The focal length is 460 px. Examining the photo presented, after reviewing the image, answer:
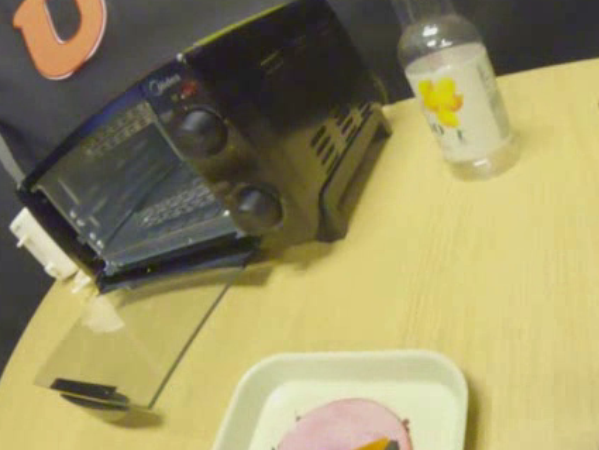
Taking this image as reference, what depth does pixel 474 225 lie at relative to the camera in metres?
0.292

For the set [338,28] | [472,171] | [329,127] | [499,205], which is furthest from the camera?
[338,28]

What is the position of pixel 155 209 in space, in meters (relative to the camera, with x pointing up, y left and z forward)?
(0.025, 0.187, 0.554)

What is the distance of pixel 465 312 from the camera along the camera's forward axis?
0.773ft

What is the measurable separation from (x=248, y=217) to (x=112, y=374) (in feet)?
0.889

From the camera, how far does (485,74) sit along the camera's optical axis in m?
0.291

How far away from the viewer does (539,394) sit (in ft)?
0.558

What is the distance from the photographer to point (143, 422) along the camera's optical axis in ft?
1.119

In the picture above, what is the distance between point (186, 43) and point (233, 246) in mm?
491

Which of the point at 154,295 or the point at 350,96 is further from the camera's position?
the point at 154,295

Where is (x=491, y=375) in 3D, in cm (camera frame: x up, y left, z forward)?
(-8.4, -8.9, 19.4)

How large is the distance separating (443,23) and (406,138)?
193mm

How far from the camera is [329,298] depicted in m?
0.316

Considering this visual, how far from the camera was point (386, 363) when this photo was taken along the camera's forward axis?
219 mm

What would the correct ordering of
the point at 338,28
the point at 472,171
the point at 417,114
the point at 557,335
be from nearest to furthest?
the point at 557,335 → the point at 472,171 → the point at 338,28 → the point at 417,114

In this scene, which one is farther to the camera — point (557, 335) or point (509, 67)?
point (509, 67)

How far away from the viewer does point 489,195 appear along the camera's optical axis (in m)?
0.310

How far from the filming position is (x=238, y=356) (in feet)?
1.077

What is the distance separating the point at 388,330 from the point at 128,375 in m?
0.299

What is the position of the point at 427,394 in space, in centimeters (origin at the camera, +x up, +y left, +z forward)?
(-9.6, -5.9, 20.5)

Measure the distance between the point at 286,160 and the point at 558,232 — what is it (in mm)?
199

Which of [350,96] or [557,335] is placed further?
[350,96]

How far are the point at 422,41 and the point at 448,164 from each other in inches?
4.60
